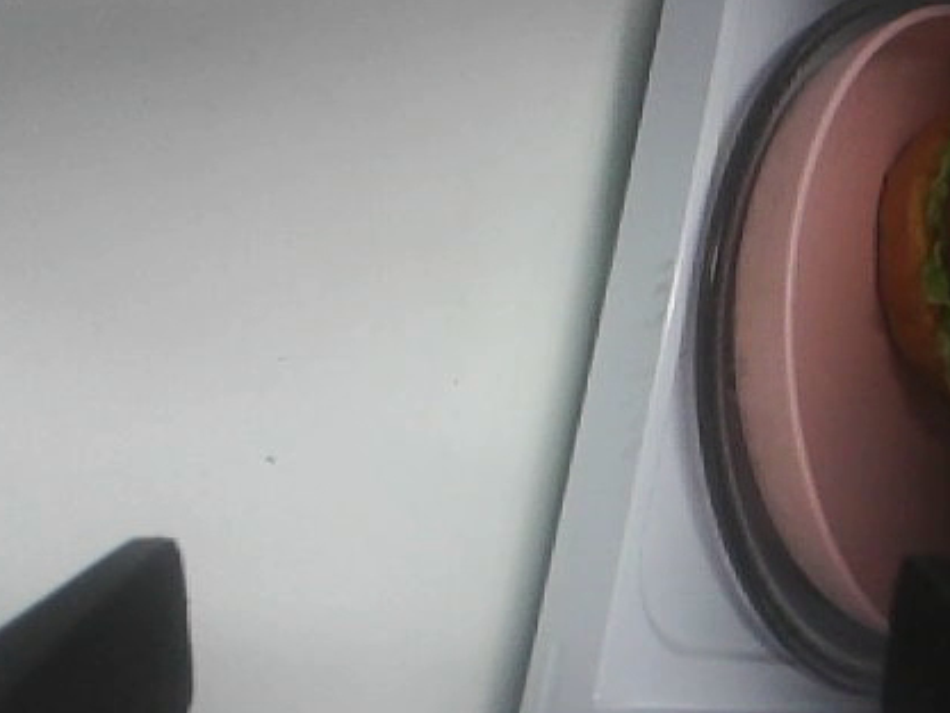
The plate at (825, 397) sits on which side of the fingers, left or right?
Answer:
Looks like right.
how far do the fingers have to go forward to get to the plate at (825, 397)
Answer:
The plate at (825, 397): 23.7 centimeters.
